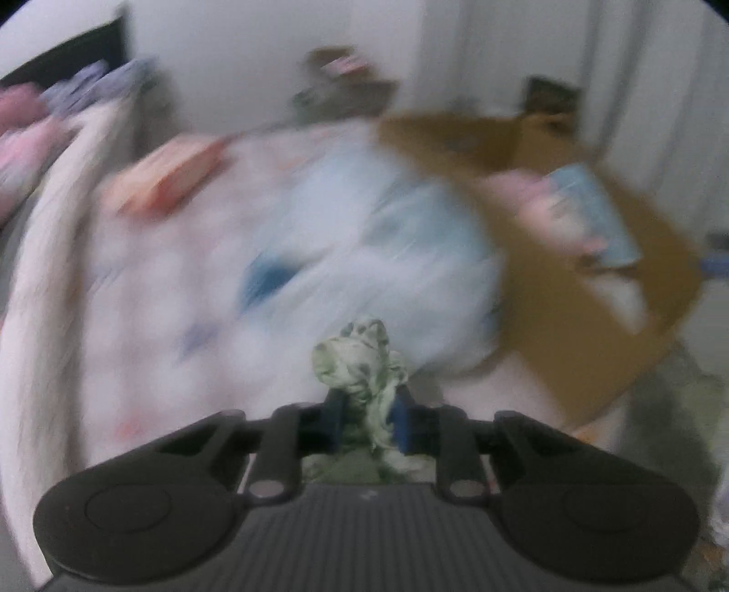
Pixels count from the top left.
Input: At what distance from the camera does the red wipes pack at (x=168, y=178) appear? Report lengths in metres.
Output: 0.379 metres
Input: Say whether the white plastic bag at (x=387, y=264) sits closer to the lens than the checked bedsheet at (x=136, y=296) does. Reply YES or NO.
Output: YES
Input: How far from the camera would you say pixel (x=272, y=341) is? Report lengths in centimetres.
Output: 25.1 centimetres
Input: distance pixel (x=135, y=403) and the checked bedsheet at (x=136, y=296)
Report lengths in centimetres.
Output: 12.9 centimetres
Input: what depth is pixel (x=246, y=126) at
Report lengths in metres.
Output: 1.713 metres
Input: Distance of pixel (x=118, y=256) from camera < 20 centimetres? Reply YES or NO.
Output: NO
